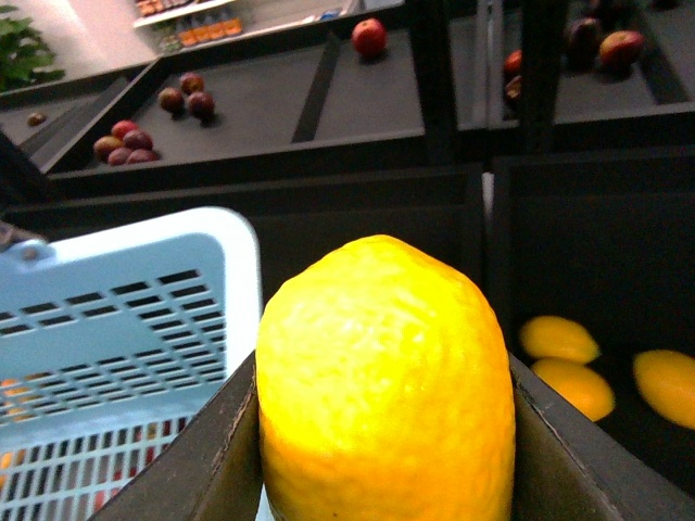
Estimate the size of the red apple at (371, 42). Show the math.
Actual size ≈ 9.9 cm
Edge pixels: (361, 22), (378, 56)
Apparent size = √((378 − 361)² + (56 − 22)²) = 38 px
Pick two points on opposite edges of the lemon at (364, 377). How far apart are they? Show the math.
Actual size ≈ 4.6 cm
Edge pixels: (256, 377), (510, 377)
Apparent size = 510 − 256 = 254 px
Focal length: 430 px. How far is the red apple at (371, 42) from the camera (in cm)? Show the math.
Distance from the camera = focal length × actual size ÷ apparent size = 430 × 9.9 ÷ 38 = 112.0 cm
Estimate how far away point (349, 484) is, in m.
0.067
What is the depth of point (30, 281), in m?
0.242
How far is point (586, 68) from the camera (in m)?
0.901
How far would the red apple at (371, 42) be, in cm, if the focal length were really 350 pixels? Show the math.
Distance from the camera = focal length × actual size ÷ apparent size = 350 × 9.9 ÷ 38 = 91.2 cm
